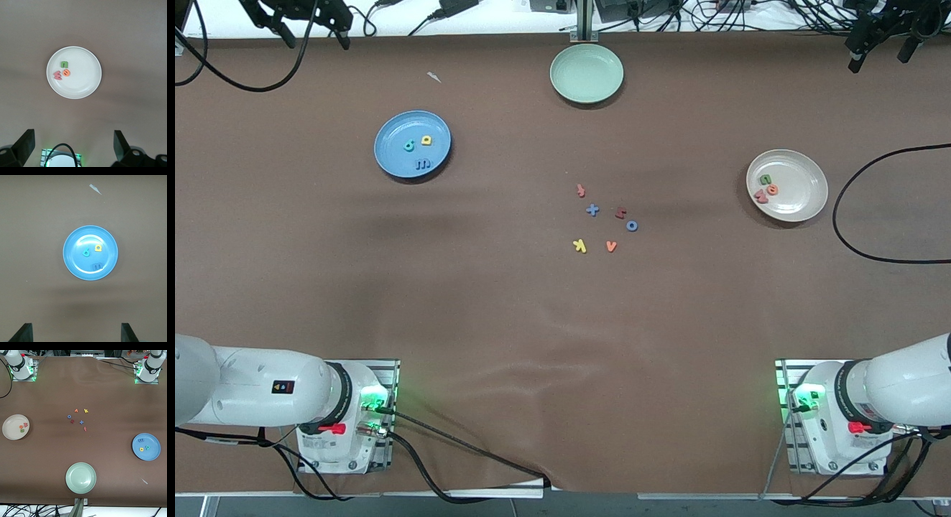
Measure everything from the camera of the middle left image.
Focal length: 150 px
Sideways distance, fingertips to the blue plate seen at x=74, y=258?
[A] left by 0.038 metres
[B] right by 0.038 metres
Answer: A
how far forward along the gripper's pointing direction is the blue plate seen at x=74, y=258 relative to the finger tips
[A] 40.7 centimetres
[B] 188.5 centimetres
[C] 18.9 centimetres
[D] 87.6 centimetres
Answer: A
